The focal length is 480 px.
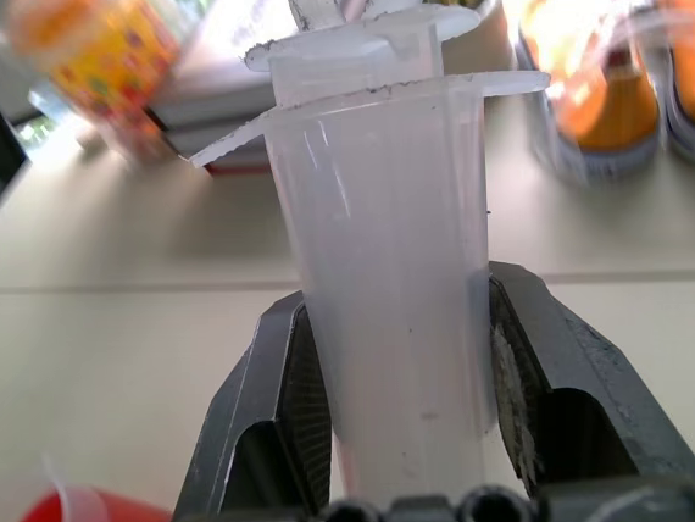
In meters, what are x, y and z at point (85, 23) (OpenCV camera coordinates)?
(-0.243, -0.221, 0.439)

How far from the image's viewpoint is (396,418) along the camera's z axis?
0.271 feet

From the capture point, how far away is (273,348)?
0.239 feet

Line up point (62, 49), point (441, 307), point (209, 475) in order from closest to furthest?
point (209, 475) → point (441, 307) → point (62, 49)

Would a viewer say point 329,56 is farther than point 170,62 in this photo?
No

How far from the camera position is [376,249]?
2.89 inches

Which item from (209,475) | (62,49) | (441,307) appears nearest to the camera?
(209,475)

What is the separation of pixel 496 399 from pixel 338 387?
27mm

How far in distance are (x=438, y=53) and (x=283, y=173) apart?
0.030m

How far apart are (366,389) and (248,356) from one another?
0.022 metres

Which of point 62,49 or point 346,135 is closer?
point 346,135

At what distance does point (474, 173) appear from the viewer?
2.95 inches

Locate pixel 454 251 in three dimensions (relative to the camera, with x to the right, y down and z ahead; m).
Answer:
(0.016, -0.001, 0.075)

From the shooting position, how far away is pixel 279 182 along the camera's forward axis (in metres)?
0.078

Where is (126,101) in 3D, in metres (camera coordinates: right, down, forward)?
(-0.219, -0.158, 0.470)

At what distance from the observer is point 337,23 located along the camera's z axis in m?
0.075

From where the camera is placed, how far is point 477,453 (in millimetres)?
87

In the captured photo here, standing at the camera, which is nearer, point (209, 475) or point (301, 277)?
point (209, 475)

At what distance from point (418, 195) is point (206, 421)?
0.142 ft

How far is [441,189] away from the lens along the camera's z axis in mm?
72

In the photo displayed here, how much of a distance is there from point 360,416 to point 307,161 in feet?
0.145

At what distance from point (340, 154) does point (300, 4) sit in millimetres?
31

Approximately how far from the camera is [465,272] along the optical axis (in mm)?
76
